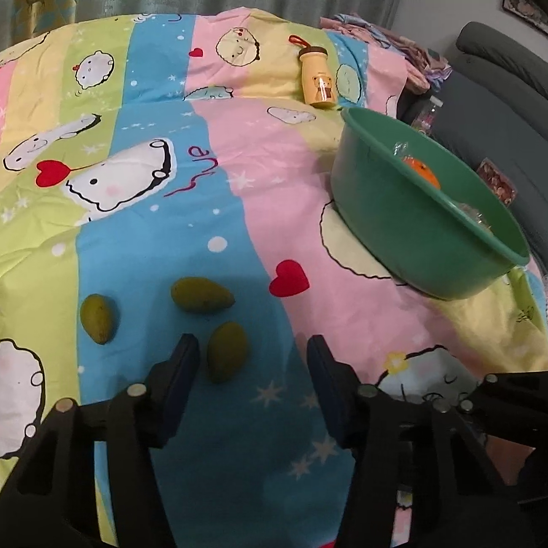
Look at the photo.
When the green bowl near (409, 223) is moved to the yellow fruit near (198, 295), does it go right or left in the photo?
left
I'm curious, is the yellow fruit near (198, 295) wider than 0.35 inches?
yes
